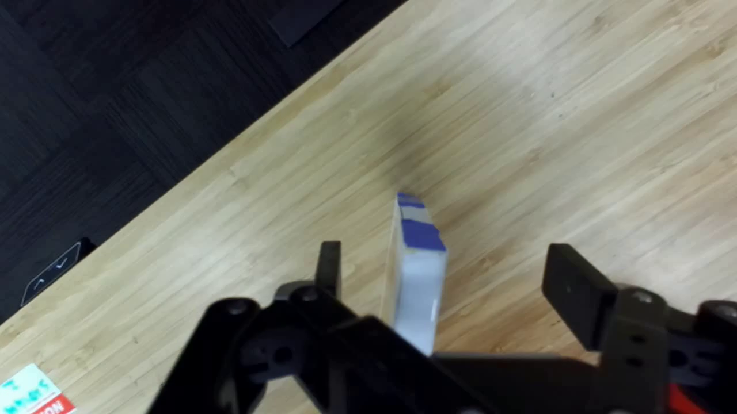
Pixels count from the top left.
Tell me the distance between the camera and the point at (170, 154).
Depth: 105.1 cm.

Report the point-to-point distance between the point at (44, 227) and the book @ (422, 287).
That's roughly 130.7 cm.

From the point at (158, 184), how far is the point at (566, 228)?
Looks like 106.7 cm.

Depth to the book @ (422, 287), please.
Its depth is about 14.0 cm.

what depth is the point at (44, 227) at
Roughly 111.4 cm from the viewpoint.

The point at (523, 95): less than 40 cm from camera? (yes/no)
yes

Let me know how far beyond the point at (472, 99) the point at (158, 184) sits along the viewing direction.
That's about 86.9 cm.

